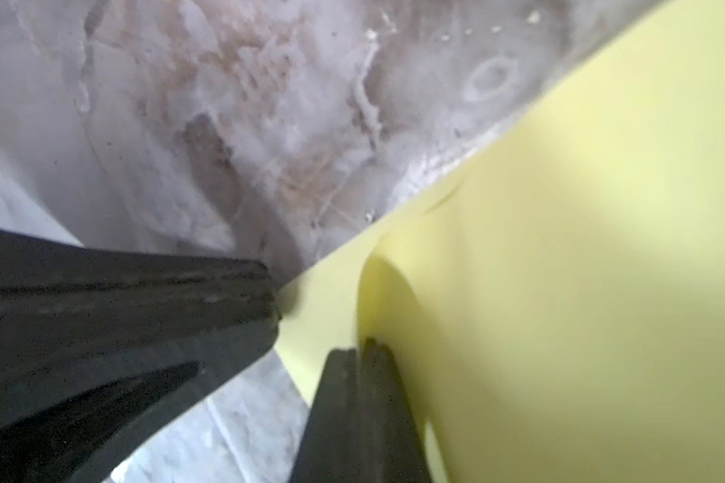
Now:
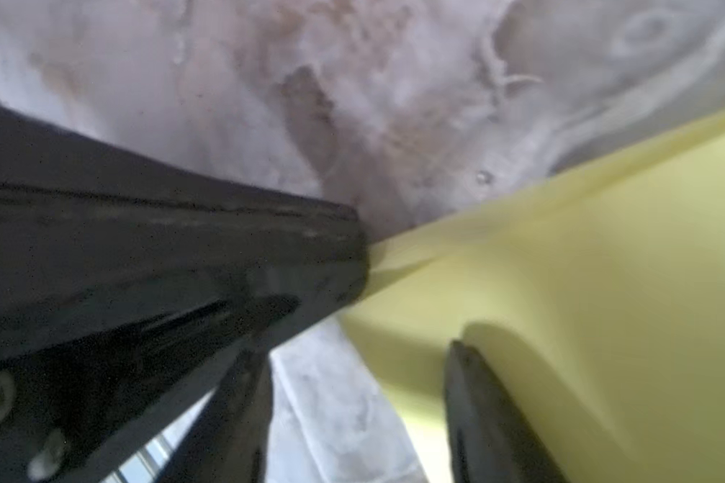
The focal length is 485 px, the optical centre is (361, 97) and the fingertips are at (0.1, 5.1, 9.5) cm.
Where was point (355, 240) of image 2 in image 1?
[259, 298]
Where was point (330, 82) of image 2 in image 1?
[226, 129]
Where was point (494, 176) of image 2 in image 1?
[379, 215]
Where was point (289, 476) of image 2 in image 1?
out of view
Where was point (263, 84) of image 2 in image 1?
[167, 132]
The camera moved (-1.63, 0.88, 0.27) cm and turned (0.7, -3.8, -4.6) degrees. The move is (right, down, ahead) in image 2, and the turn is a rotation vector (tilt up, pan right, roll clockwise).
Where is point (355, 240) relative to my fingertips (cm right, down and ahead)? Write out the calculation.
In image 1: (259, 298)
Lens distortion: small
Corrected for the turn = (259, 298) rotated by (-0.7, 3.8, 4.6) degrees = (276, 295)
Parallax in x = 276 − 355 = -79 px
Pixels from centre = 276 − 361 = -85 px
Depth = (focal length × move right − pixels from centre × move ahead) ÷ parallax = (485 × (-1.63) − (-85) × 0.27) ÷ (-79) = (-790.55 − (-22.95)) ÷ (-79) = -767.6 ÷ (-79) = 9.7 cm
Right of the camera ≈ -0.1 cm
Down from the camera ≈ 2.7 cm
From the fingertips = (right, down, depth) − fingertips = (-0.1, 2.7, 9.7) − (0.1, 5.1, 9.5) = (-0.2, -2.4, 0.2) cm
If I closed now, would that point be between the fingertips? no
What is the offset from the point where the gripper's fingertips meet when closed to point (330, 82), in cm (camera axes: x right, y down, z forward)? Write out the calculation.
In image 1: (226, 129)
Lens distortion: small
Corrected for the turn = (226, 129) rotated by (-0.7, 3.8, 4.6) degrees = (258, 125)
Parallax in x = 258 − 330 = -72 px
Pixels from centre = 258 − 361 = -103 px
Depth = (focal length × move right − pixels from centre × move ahead) ÷ parallax = (485 × (-1.63) − (-103) × 0.27) ÷ (-72) = (-790.55 − (-27.81)) ÷ (-72) = -762.74 ÷ (-72) = 10.6 cm
Right of the camera = (x − centre x) × depth ÷ focal length = (330 − 361) × 10.6 ÷ 485 = -0.7 cm
Down from the camera = (y − centre y) × depth ÷ focal length = (82 − 97) × 10.6 ÷ 485 = -0.3 cm
From the fingertips = (right, down, depth) − fingertips = (-0.7, -0.3, 10.6) − (0.1, 5.1, 9.5) = (-0.8, -5.4, 1.1) cm
If I closed now, would that point be between the fingertips? no
